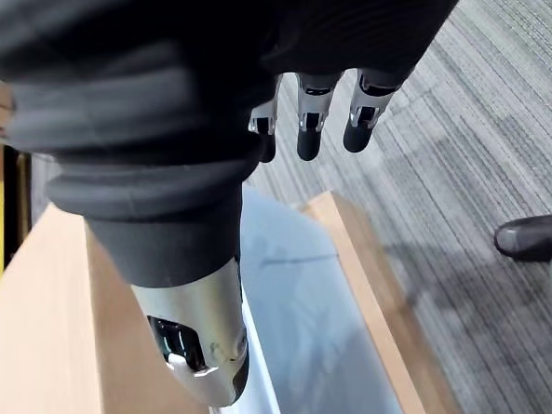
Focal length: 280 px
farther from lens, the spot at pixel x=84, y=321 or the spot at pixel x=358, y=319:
spot at pixel x=358, y=319
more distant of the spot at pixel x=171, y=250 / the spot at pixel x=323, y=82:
spot at pixel x=323, y=82
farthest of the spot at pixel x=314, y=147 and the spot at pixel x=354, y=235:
spot at pixel x=354, y=235
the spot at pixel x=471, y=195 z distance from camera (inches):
21.5
